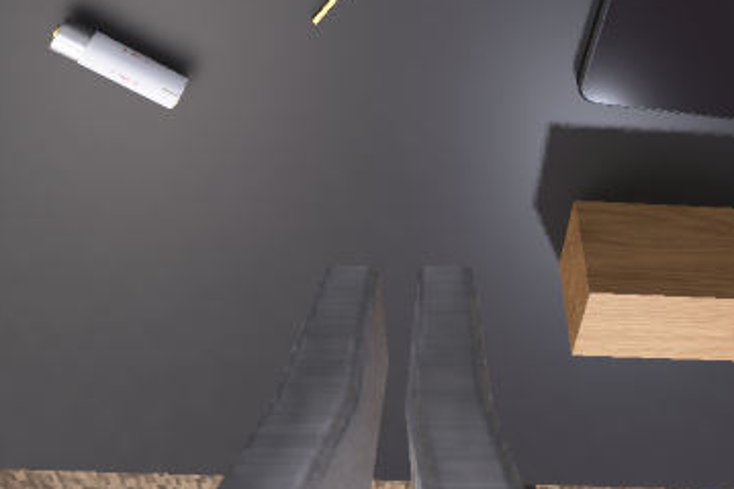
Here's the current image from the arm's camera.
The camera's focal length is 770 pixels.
The battery at (x=117, y=62), left of the hand or right of it? Return JSON.

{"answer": "left"}

Left or right: which way must the jaws travel to line up with the block at (x=665, y=281)? Return JSON.

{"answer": "right"}

Point (x=117, y=23) right of the gripper? Return JSON.

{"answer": false}

If the gripper moves 5 inches in the direction it points, is it still short of the block at (x=665, y=281), or not? Return JSON.

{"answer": true}

How much further along its pointing direction must the tool tip go to reach the level of the battery at (x=117, y=62)? In inches, please. Return JSON.

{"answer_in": 8.0}

How far in the gripper's pointing direction does point (x=117, y=23) lie beyond the fingertips? In inches, please. Return JSON.

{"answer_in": 8.5}

